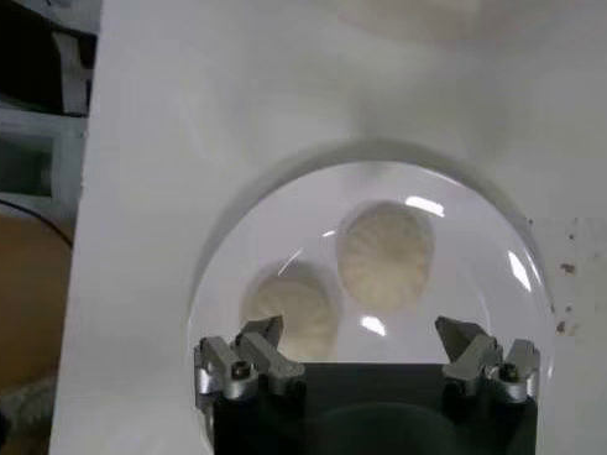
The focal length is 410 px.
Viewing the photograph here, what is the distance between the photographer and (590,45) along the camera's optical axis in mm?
362

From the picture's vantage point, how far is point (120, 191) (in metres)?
0.357

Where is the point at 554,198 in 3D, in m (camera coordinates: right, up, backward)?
(0.238, 0.028, -0.361)

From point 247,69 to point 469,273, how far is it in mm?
268

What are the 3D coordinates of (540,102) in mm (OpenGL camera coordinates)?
(224, 119, -361)

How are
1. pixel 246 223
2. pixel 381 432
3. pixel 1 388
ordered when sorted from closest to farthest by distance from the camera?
1. pixel 381 432
2. pixel 246 223
3. pixel 1 388

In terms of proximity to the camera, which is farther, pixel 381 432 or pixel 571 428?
pixel 571 428

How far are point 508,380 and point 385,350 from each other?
8.65 inches

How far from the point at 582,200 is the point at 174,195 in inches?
14.79

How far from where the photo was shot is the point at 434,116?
36.0 cm

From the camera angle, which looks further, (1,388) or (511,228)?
(1,388)

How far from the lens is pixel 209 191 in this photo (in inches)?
14.10

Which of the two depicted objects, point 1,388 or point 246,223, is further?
point 1,388

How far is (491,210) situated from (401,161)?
0.090 meters

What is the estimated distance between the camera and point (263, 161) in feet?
1.178

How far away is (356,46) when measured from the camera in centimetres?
36.0

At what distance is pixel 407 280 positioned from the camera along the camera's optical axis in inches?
13.55

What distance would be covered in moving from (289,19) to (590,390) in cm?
44.5

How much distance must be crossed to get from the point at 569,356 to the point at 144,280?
395 mm

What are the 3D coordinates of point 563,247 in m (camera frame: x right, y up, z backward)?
(0.246, -0.019, -0.361)

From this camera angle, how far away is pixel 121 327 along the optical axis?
35.5cm

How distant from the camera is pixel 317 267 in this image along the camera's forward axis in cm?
35.2

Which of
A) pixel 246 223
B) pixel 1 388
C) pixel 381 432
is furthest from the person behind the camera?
pixel 1 388
